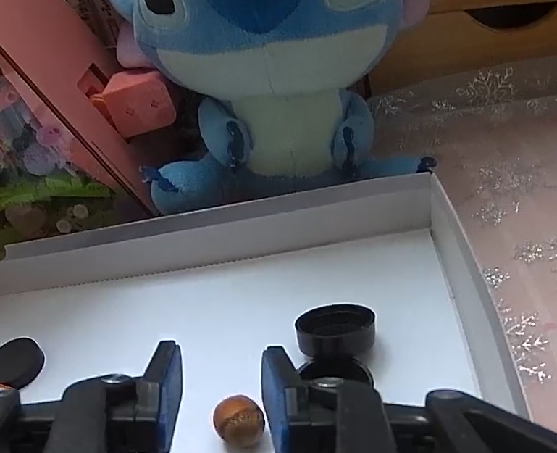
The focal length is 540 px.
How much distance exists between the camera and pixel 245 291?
10.79 inches

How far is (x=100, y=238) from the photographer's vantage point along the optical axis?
29.4cm

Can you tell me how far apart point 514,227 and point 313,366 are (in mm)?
136

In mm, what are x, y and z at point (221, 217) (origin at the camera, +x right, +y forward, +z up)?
(-30, 284, 5)

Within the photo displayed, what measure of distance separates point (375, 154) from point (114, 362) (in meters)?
0.204

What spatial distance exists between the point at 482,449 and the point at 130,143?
29.9cm

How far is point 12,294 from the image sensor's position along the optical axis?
313 millimetres

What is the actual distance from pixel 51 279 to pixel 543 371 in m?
0.273

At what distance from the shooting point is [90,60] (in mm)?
329

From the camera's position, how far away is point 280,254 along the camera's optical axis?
0.950 feet

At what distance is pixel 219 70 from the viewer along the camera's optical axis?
267 millimetres

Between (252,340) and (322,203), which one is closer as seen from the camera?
(252,340)

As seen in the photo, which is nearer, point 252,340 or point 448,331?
point 448,331

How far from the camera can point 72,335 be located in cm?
27.4

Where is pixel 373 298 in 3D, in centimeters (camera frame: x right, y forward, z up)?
(4.5, 25.1, -3.4)

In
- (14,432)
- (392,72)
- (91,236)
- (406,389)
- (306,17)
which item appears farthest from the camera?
(392,72)

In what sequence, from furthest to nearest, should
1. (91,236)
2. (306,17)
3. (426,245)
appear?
(91,236) → (426,245) → (306,17)

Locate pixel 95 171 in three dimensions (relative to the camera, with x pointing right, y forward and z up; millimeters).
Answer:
(-107, 302, 32)

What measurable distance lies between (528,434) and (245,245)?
0.225m

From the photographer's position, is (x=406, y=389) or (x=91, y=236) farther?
(x=91, y=236)

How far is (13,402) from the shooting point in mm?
80

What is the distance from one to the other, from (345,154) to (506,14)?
18.6cm

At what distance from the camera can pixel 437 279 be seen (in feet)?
0.824
